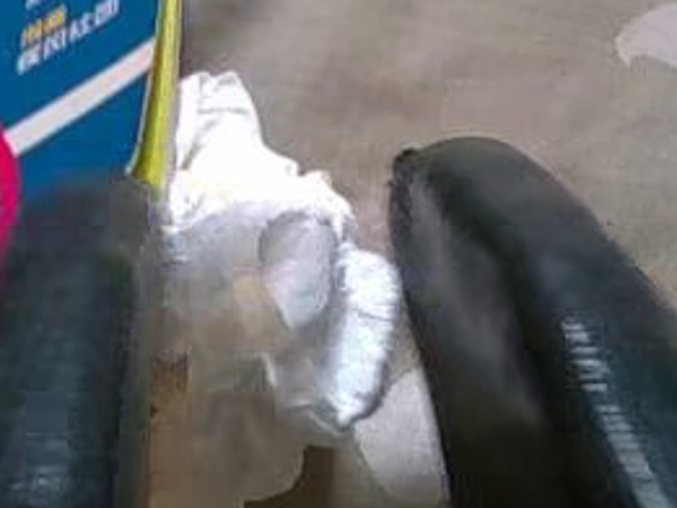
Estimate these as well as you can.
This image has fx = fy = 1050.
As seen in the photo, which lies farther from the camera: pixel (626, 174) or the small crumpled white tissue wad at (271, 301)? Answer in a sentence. Of pixel (626, 174) and the small crumpled white tissue wad at (271, 301), the one sitting further away is pixel (626, 174).
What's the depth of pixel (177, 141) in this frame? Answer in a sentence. The estimated depth of pixel (177, 141) from the camera is 5.1 in.
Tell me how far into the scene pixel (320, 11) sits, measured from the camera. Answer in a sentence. The z-distance from the camera to pixel (320, 11) is 6.1 in.
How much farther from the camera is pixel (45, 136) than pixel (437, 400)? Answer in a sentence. The range offset of pixel (45, 136) beyond pixel (437, 400) is 1.1 in.
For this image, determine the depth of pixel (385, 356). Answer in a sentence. The image puts pixel (385, 356) at a depth of 4.6 in.
